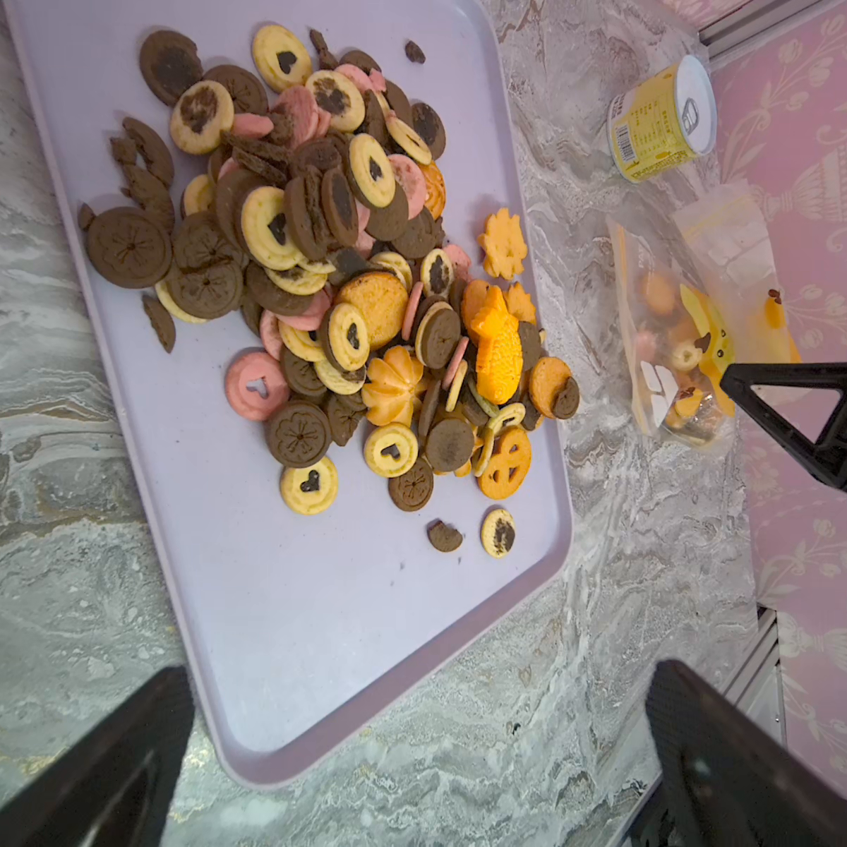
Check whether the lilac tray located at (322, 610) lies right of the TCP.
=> no
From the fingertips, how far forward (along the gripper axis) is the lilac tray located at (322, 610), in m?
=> 0.116 m
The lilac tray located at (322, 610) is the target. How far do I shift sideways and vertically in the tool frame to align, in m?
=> 0.052 m left, 0.108 m down
